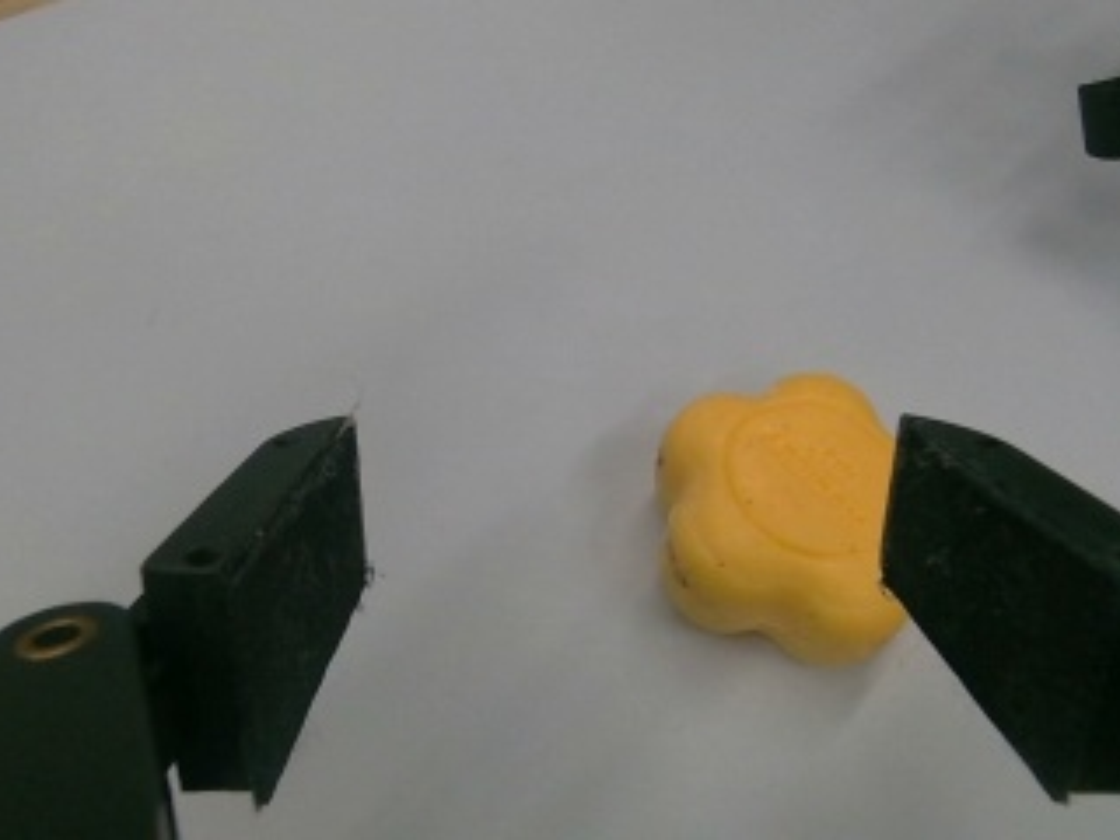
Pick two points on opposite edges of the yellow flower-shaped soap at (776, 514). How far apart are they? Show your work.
True span ≈ 5.6 cm
Edge pixels: (767, 392), (788, 654)
Span in pixels = sqrt((788 - 767)^2 + (654 - 392)^2) = 263 px
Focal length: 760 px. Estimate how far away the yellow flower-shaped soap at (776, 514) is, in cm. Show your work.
Depth = focal length * true span / span in pixels = 760 * 5.6 / 263 = 16.2 cm
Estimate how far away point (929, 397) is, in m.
0.212
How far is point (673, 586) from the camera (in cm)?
16.0
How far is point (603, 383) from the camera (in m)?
0.214
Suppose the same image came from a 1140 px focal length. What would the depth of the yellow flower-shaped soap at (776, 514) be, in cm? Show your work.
Depth = focal length * true span / span in pixels = 1140 * 5.6 / 263 = 24.3 cm
